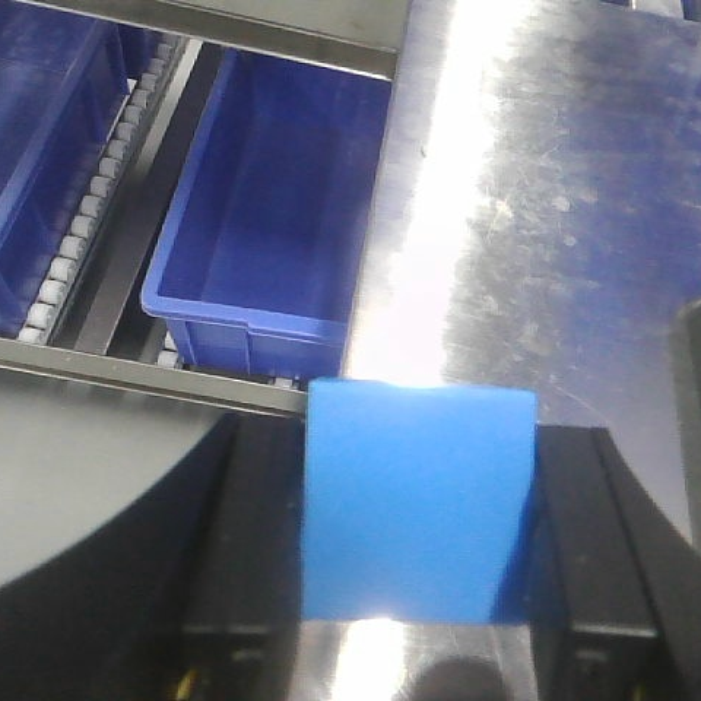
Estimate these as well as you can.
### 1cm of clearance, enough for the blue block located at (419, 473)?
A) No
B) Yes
A)

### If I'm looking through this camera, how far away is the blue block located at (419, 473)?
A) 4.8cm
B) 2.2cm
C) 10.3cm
C)

